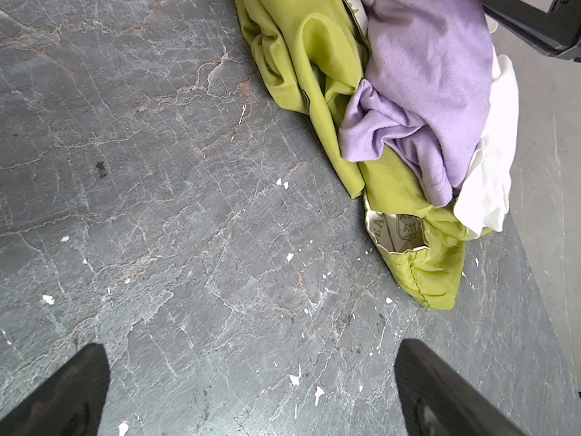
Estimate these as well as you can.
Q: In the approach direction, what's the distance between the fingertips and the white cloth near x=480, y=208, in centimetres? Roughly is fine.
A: about 21 centimetres
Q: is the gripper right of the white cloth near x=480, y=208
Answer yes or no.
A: no
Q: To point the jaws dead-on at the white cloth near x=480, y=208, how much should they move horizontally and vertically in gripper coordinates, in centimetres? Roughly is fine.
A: right 22 centimetres and down 8 centimetres
